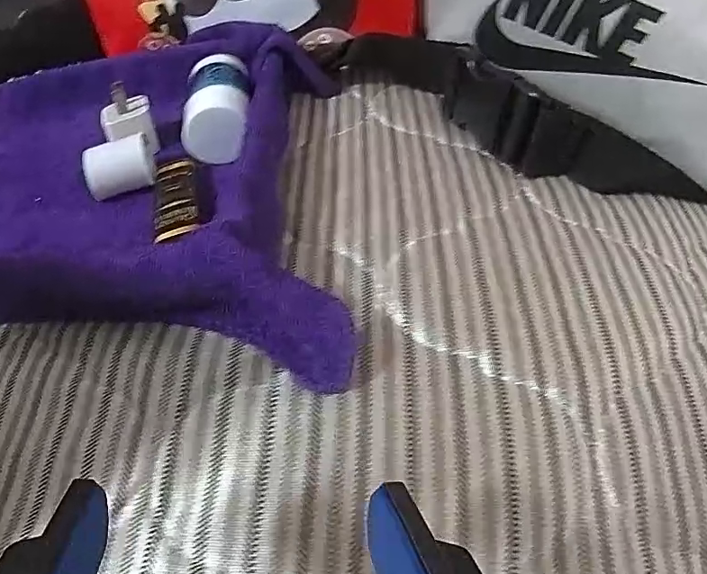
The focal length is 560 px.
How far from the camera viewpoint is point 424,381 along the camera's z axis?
191 mm

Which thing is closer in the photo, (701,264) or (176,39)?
(701,264)

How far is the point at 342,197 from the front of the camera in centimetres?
26.5

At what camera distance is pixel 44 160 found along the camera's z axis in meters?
0.302

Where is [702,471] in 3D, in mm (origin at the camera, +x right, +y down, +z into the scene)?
(130, 60, 162)

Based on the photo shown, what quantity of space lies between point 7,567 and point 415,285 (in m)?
0.181

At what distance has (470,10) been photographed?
0.311 metres

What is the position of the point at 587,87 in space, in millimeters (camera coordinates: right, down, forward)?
(134, -112, 276)

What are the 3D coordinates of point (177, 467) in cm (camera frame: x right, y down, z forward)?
(-5.7, 6.0, 16.9)

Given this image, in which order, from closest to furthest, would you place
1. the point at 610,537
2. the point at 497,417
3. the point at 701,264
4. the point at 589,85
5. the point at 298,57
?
the point at 610,537, the point at 497,417, the point at 701,264, the point at 589,85, the point at 298,57

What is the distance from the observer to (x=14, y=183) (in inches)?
11.35

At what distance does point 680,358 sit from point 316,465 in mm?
152

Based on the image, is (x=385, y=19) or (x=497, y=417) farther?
(x=385, y=19)

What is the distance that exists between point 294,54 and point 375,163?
3.57 inches

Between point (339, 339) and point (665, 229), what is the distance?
0.605 feet

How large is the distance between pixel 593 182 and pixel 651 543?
0.595 feet

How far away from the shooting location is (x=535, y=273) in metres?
0.227

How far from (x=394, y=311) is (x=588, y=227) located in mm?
112

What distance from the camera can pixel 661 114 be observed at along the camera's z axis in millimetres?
252

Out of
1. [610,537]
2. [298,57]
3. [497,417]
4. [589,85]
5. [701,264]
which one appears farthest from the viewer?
[298,57]

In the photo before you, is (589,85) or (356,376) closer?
(356,376)

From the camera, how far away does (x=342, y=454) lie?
0.564 ft

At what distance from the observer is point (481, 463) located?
0.169 meters
